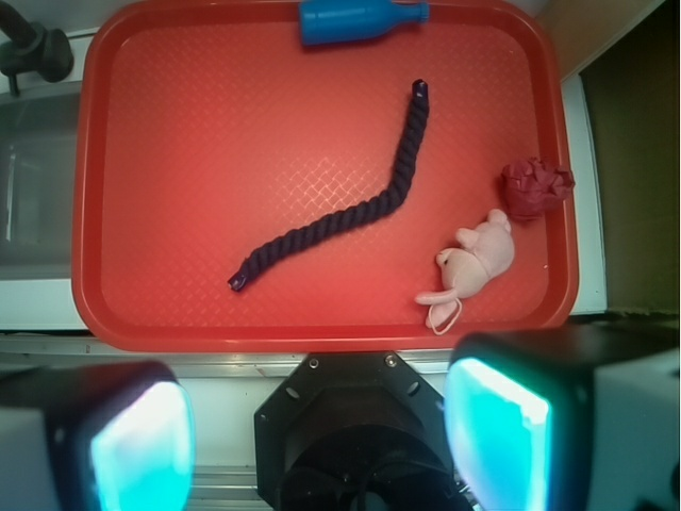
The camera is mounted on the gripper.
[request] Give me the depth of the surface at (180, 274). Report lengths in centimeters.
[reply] 28.6 cm
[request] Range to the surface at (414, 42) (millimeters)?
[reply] 302 mm
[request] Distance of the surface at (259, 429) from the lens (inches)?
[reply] 10.7 in
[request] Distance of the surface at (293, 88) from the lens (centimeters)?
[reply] 29.8 cm
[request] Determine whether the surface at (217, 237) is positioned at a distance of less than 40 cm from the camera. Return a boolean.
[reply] true
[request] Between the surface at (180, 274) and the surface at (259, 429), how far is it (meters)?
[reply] 0.139 m
